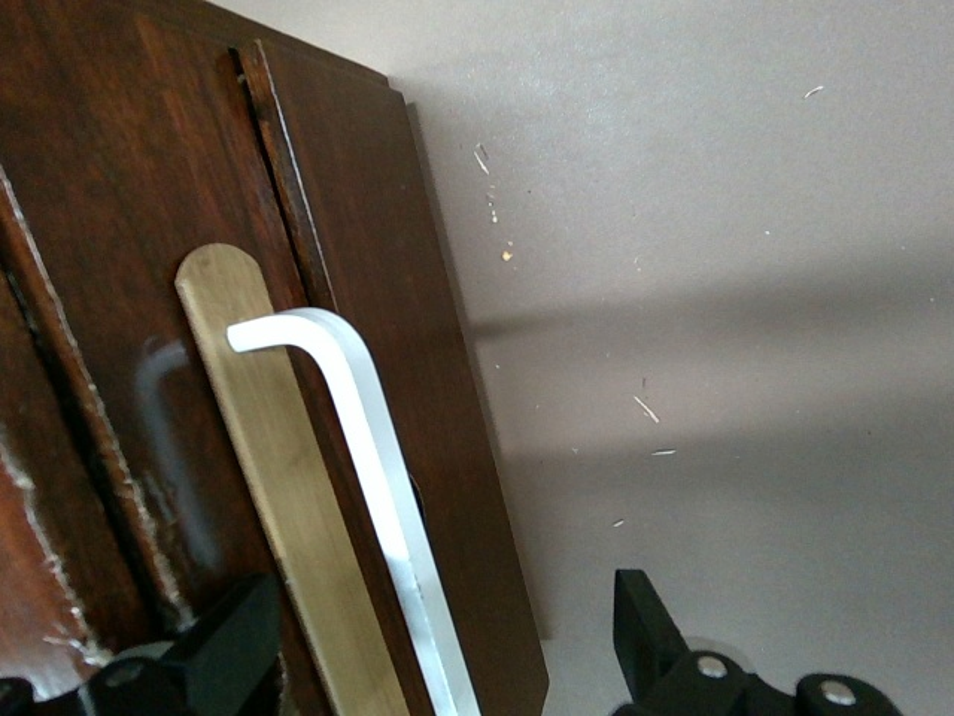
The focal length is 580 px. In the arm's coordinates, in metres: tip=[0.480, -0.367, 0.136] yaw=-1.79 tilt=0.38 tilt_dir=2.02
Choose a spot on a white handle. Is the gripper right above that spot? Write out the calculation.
White handle: at (365, 478)
Going straight down, the gripper lands at: (445, 583)
Offset right in the picture ≈ -0.014 m
Offset up in the picture ≈ 0.039 m
Picture right, in the arm's axes = (cos(yaw), sin(yaw)) = (cos(-1.79), sin(-1.79)) = (-0.217, -0.976)
Picture up, in the arm's axes = (-sin(yaw), cos(yaw)) = (0.976, -0.217)
Move = offset right · picture right + offset up · picture up = -0.014 · (-0.217, -0.976) + 0.039 · (0.976, -0.217) = (0.041, 0.005) m
Goal = tip + move = (0.480, -0.367) + (0.041, 0.005) = (0.521, -0.362) m
Distance to move = √(0.041² + 0.005²) = 0.041 m
Lined up (within 0.02 m)? 0.041 ≥ 0.02, so no
